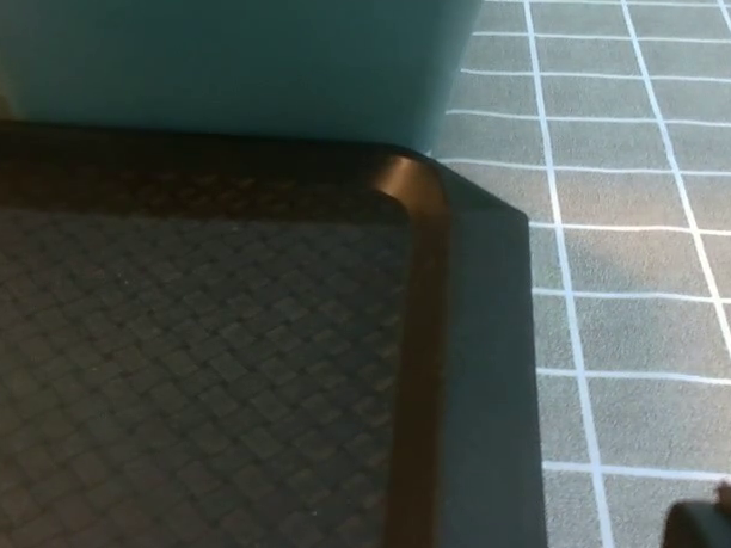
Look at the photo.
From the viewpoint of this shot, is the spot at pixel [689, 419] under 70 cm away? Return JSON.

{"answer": true}

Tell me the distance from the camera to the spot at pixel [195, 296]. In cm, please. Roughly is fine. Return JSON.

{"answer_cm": 35}

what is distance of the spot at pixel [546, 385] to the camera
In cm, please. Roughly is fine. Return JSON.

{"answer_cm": 32}

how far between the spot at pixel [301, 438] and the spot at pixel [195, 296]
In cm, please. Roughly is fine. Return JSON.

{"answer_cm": 7}

